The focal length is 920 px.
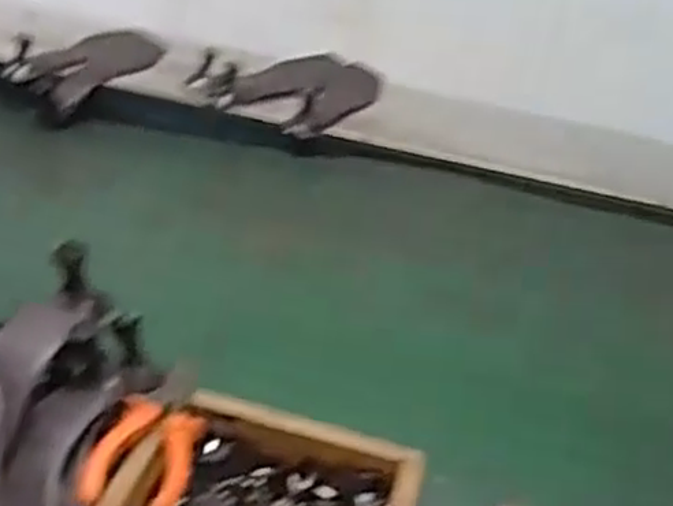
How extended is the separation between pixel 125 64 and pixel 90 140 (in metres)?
0.14

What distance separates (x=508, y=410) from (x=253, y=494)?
0.861ft

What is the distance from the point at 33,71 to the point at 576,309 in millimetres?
737

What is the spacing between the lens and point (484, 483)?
2.424 feet

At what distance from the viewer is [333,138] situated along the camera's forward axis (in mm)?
1142

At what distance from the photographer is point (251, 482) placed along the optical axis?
2.055 ft

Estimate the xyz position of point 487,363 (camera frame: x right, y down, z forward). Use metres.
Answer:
(0.132, 0.096, 0.808)

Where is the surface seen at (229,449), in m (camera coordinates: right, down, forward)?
(-0.074, 0.135, 0.634)

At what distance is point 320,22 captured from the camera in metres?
2.11

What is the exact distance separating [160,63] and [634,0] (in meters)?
1.72

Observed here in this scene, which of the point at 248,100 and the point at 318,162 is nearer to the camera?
the point at 318,162

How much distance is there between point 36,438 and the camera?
0.57 m

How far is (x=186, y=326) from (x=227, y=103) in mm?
414

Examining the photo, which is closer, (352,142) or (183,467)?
(183,467)

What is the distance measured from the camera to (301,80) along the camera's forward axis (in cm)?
126.0

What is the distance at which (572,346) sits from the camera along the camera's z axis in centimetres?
82.4

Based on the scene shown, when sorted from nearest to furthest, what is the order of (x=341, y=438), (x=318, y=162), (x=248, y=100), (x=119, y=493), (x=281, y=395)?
1. (x=119, y=493)
2. (x=341, y=438)
3. (x=281, y=395)
4. (x=318, y=162)
5. (x=248, y=100)

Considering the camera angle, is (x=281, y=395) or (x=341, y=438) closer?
(x=341, y=438)

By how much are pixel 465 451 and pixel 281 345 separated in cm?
18.9

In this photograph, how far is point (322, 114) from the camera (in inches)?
44.58

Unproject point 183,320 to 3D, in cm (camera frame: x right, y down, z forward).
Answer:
(-14.2, 6.3, 85.4)

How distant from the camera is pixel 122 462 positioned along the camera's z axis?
1.898ft

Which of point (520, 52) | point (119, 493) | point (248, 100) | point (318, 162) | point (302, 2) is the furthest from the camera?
point (520, 52)
